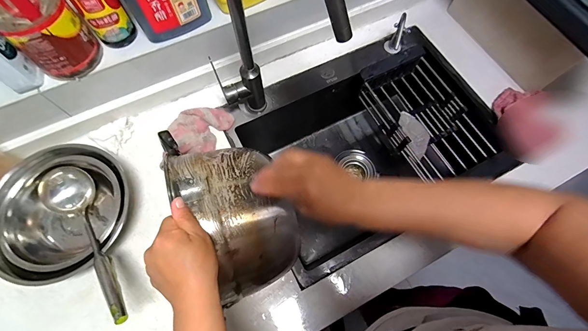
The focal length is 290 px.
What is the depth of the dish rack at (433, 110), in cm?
73.9
